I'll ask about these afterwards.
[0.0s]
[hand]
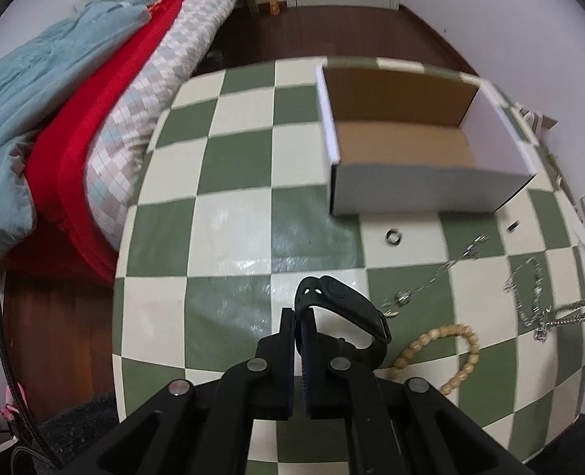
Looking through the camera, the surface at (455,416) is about 4 cm away.
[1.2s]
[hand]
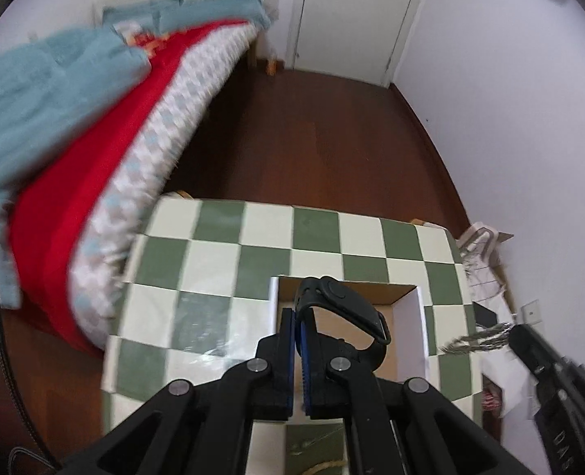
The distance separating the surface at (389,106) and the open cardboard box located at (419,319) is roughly 193 cm.
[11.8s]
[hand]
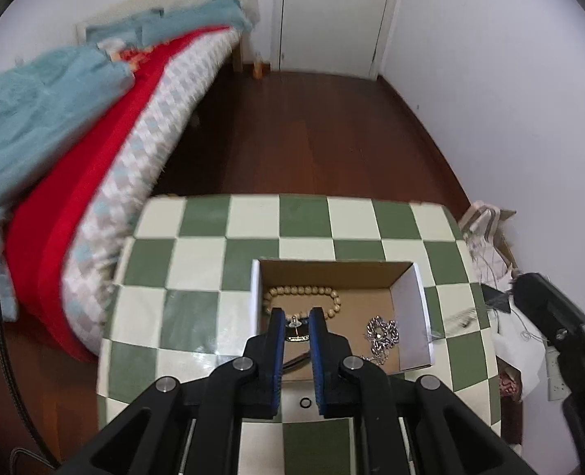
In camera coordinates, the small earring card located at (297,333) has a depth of 28 cm.
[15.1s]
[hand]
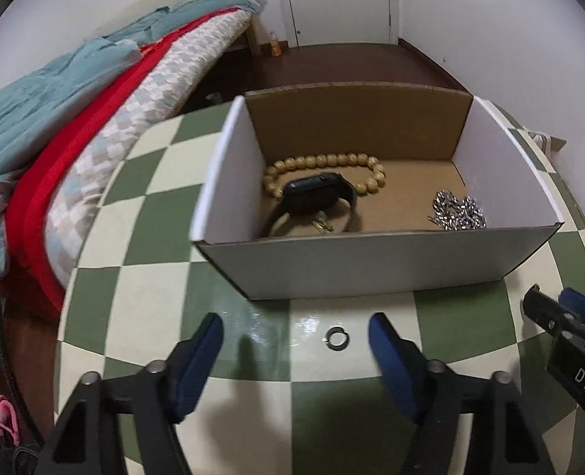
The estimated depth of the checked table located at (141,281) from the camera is 17 cm.
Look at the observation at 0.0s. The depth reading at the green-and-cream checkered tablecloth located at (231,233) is 22 cm.
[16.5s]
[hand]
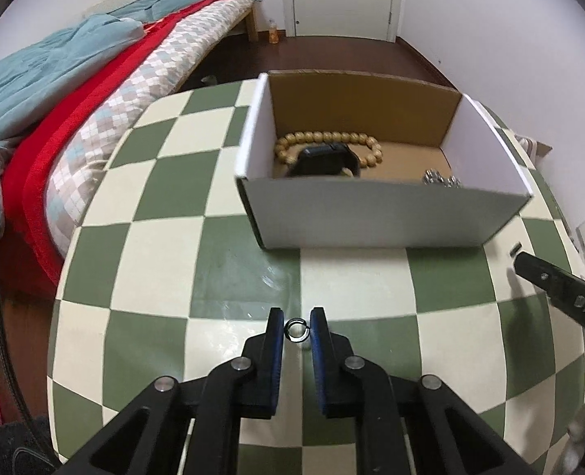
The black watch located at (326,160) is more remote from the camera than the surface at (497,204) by 6 cm.
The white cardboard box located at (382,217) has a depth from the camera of 14 cm.
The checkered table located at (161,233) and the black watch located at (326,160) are 14 cm apart.
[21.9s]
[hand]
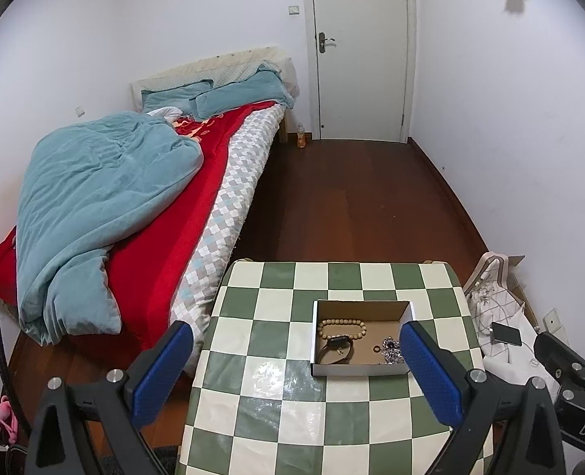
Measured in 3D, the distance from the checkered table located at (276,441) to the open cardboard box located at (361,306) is 29 cm.
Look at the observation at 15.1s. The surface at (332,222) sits 17 cm from the camera.
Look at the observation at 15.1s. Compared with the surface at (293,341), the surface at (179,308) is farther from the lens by 2 cm.
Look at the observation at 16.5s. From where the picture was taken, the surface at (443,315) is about 14 cm away.
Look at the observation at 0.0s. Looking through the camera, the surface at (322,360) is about 8 cm away.
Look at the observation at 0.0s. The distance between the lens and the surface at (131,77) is 33 cm.
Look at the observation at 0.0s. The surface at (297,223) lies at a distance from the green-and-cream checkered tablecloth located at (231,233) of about 6 cm.
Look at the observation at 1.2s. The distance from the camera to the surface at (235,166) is 108 cm.
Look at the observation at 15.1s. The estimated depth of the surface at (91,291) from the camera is 18 cm.
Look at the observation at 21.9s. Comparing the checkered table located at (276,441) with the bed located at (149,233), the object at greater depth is the bed.
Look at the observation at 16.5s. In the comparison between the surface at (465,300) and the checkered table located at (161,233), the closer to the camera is the surface at (465,300).
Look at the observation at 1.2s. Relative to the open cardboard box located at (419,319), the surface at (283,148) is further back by 92 cm.
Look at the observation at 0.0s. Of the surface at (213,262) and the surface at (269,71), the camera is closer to the surface at (213,262).
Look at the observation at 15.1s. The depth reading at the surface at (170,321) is 15 cm.
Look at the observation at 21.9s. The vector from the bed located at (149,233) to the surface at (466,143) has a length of 168 cm.
